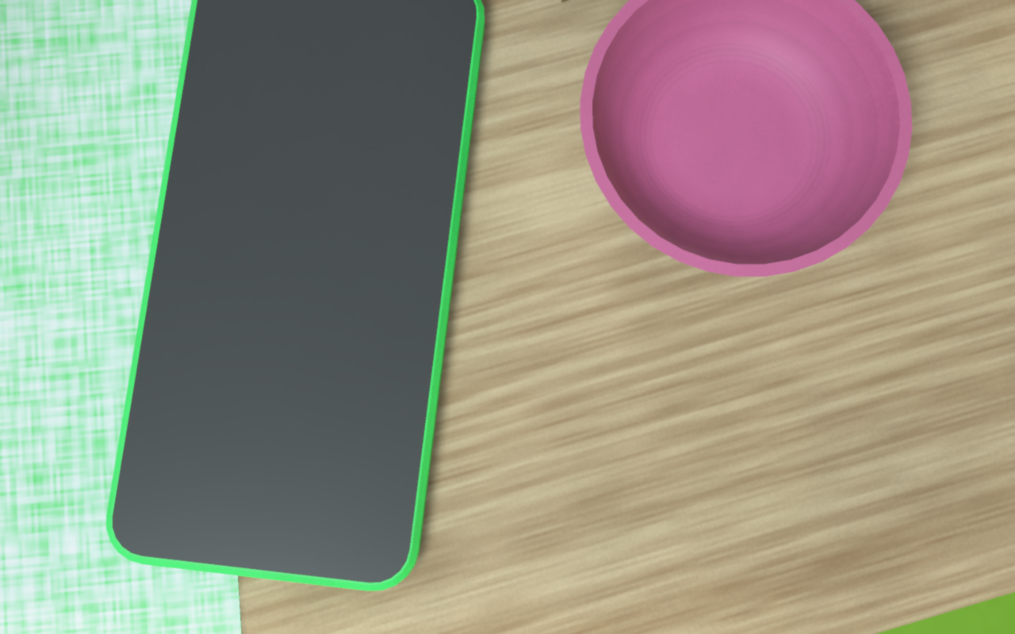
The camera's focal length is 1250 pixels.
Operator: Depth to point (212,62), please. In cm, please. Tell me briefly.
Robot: About 32.0 centimetres.
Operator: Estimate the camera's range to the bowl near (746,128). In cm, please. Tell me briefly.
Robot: About 32.3 centimetres from the camera.
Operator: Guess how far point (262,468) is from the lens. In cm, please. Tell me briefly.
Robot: Maybe 30.3 centimetres.
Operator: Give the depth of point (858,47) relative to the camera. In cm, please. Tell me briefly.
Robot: Around 31.2 centimetres.
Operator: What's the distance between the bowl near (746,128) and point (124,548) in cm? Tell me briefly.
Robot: Straight line: 18.7 centimetres.
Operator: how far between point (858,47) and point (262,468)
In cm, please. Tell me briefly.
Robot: Estimated: 18.1 centimetres.
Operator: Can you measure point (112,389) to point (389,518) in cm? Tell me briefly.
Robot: Around 7.9 centimetres.
